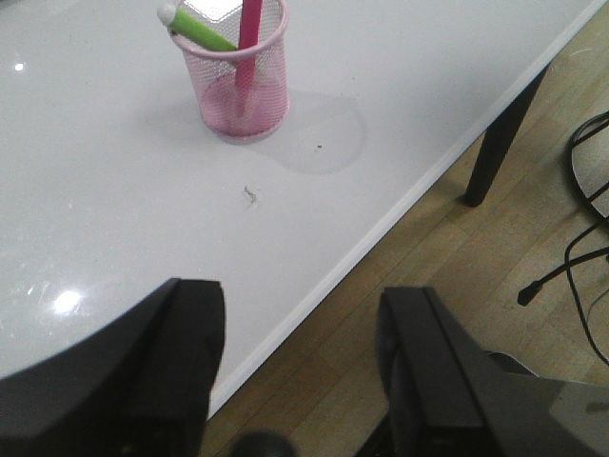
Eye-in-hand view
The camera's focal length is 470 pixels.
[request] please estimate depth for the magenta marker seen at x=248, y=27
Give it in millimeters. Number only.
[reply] 359
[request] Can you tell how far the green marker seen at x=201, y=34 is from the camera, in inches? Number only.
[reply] 13.5
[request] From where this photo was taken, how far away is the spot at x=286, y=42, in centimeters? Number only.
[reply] 46.7
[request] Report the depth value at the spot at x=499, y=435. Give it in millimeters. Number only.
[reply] 69
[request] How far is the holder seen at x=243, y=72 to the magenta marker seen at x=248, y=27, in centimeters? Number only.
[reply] 4.5
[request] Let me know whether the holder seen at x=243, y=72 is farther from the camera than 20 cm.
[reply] yep
